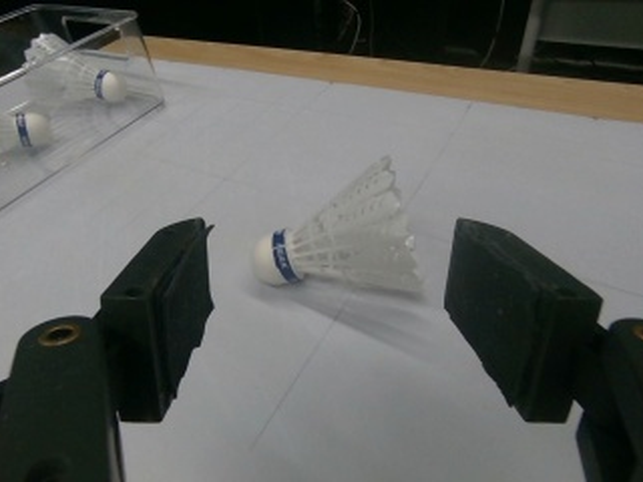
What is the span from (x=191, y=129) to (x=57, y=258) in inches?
5.83

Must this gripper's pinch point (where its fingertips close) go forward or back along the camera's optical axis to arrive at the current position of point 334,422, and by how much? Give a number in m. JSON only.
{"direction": "forward", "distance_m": 0.054}

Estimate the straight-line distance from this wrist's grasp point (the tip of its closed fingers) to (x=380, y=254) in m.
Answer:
0.07

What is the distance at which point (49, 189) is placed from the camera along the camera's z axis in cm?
30.1

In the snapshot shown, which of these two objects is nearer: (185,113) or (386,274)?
(386,274)

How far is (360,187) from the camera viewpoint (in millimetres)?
187

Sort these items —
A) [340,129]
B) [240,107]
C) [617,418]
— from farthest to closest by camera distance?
[240,107]
[340,129]
[617,418]

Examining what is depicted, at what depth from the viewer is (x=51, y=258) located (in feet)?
0.82

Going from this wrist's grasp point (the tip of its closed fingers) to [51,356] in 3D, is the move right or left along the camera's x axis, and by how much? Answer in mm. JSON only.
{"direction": "left", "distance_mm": 41}

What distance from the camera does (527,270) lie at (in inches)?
3.15

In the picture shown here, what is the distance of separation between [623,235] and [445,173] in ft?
0.31

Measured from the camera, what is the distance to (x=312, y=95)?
36.3 centimetres

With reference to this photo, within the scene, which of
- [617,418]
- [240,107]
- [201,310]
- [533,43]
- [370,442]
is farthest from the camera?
[533,43]

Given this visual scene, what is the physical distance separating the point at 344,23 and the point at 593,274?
68.72 inches

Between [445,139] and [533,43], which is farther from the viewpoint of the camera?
[533,43]

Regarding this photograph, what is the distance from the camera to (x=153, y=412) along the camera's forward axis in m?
0.07

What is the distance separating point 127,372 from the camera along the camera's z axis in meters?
0.07

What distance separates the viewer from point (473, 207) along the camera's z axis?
0.807 ft

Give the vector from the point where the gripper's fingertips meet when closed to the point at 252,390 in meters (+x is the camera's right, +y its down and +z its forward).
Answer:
(-0.031, 0.055, 0.067)

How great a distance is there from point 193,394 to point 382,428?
0.08 metres

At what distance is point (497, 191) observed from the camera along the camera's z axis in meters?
0.25

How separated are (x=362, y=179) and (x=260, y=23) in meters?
1.43

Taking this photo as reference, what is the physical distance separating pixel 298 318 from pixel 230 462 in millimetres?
68

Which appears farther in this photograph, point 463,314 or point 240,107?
point 240,107

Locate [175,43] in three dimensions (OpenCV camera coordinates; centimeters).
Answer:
(-18.6, -25.2, 54.4)

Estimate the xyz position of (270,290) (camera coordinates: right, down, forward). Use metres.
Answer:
(-0.026, 0.025, 0.217)

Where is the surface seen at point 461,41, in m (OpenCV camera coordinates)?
(0.468, -0.674, 1.497)
